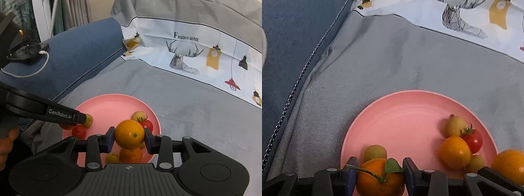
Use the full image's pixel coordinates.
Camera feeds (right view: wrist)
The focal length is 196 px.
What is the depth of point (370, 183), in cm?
12.7
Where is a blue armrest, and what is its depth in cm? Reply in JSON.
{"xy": [281, 5], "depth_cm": 17.3}
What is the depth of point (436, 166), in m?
0.224
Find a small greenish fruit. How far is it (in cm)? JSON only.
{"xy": [374, 152], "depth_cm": 20.6}
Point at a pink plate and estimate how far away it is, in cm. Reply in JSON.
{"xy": [399, 117], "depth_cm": 24.9}
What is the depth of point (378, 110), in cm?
24.0
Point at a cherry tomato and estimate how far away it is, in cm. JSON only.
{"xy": [473, 140], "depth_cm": 22.5}
